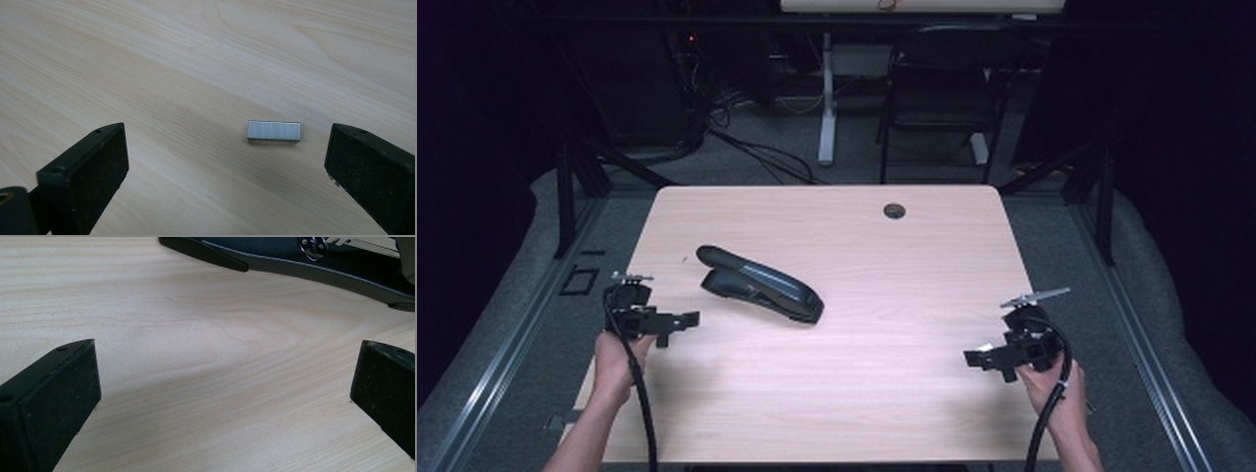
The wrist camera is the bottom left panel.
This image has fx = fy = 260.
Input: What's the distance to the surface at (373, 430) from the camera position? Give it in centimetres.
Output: 17.6
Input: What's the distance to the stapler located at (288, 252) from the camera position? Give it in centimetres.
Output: 17.5
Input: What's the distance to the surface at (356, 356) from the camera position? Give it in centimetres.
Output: 19.0
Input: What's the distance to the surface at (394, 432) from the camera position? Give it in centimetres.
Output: 8.0
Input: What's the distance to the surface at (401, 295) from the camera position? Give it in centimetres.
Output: 19.8
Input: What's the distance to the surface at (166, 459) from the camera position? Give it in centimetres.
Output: 13.4
